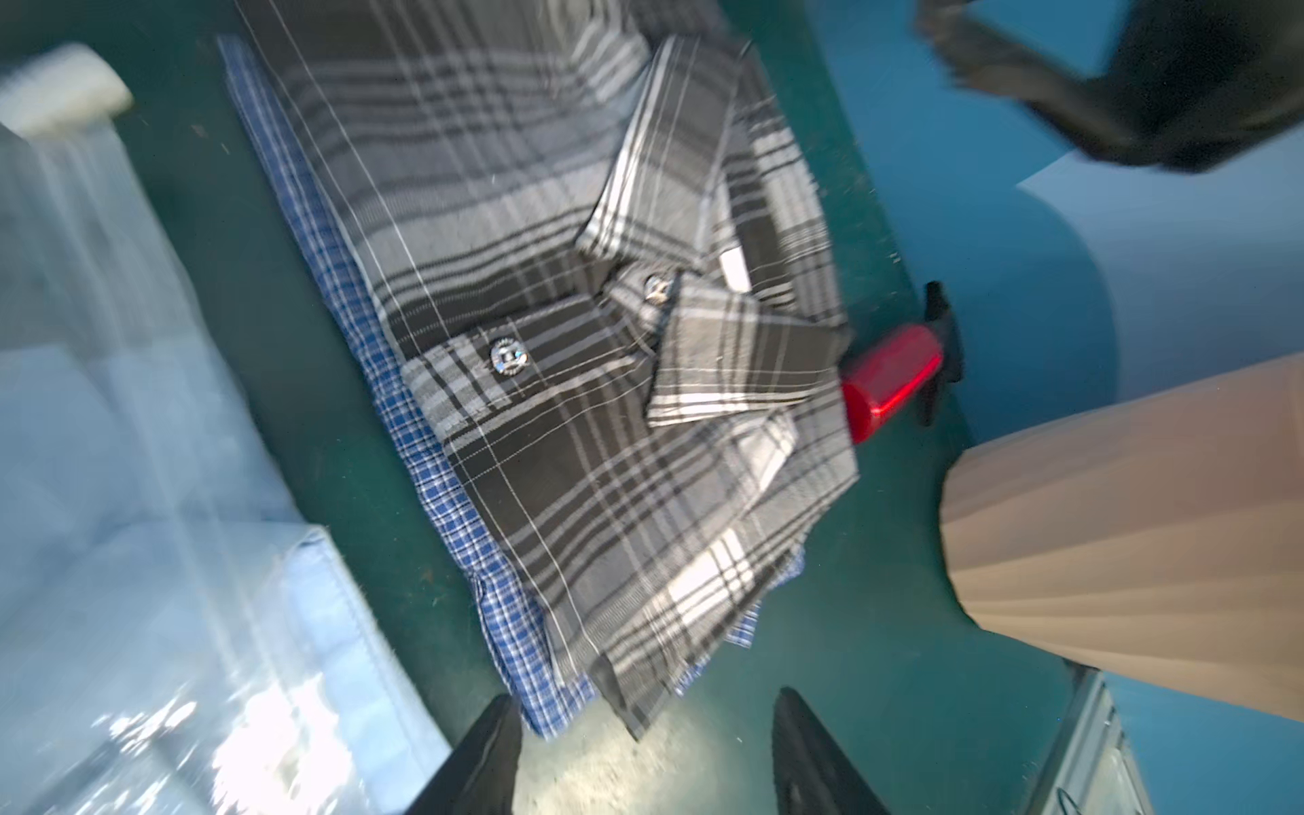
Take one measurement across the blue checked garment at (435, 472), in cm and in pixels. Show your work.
Physical size ~ 27.4 cm
Opposite edges: (227, 85), (569, 722)
Size in pixels = sqrt((569 - 227)**2 + (722 - 85)**2) = 723 px
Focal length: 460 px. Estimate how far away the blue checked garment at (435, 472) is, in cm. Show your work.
Distance = focal length * physical size / size in pixels = 460 * 27.4 / 723 = 17.4 cm
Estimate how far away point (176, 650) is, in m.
0.136
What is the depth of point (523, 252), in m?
0.178
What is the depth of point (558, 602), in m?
0.173
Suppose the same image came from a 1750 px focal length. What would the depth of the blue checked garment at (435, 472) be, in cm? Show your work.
Distance = focal length * physical size / size in pixels = 1750 * 27.4 / 723 = 66.3 cm
